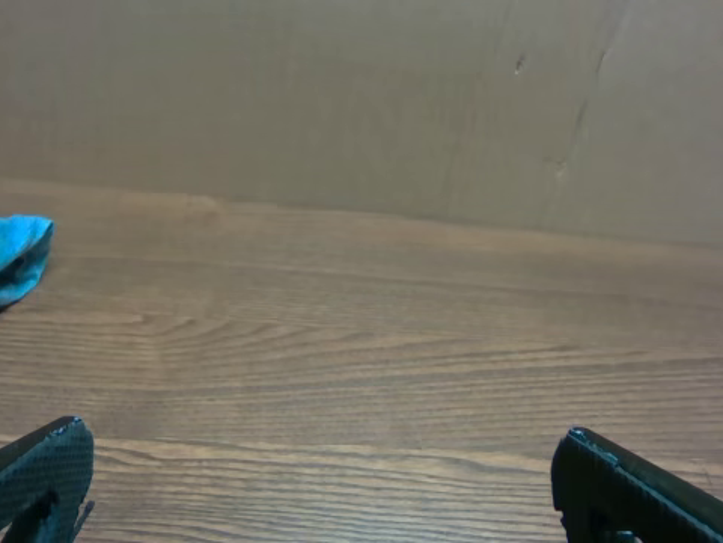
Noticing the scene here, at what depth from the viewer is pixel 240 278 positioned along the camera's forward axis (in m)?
0.45

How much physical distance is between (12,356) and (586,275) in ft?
1.85

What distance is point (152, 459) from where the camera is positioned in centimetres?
26.8

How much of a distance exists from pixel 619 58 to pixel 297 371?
1.739ft

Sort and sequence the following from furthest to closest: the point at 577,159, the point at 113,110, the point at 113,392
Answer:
the point at 577,159 > the point at 113,110 > the point at 113,392

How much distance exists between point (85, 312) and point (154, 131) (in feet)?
0.88

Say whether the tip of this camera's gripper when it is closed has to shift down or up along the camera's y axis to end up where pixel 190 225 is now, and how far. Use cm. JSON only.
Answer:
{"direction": "up", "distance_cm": 8.4}

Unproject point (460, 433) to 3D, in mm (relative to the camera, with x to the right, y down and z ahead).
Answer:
(65, 108, 330)

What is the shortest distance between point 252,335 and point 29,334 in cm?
15.9

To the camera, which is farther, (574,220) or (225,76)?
(574,220)

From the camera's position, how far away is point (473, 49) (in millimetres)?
558

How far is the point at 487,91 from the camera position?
58.4 cm

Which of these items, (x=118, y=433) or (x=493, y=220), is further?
(x=493, y=220)

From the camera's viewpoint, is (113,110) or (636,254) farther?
(636,254)

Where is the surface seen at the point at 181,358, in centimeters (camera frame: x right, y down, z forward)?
(-12.9, 6.2, 34.2)

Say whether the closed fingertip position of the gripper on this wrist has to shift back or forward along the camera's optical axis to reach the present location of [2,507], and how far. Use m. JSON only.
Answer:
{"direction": "back", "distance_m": 0.028}

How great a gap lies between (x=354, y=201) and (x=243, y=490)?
42.5cm

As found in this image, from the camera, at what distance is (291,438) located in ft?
0.98

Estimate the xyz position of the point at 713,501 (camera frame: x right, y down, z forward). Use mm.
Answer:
(47, 31, 68)

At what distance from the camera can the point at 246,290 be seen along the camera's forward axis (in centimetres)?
43.3

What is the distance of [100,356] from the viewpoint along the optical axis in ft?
1.07

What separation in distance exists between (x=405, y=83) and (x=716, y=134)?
1.374ft

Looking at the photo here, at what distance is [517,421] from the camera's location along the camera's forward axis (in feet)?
1.15

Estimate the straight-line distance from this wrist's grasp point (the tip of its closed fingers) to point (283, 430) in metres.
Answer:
0.22

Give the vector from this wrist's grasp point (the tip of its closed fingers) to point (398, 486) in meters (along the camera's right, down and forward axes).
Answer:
(0.029, 0.091, 0.191)

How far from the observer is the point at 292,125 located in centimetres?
56.8

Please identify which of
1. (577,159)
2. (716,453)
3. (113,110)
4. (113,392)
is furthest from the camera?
(577,159)
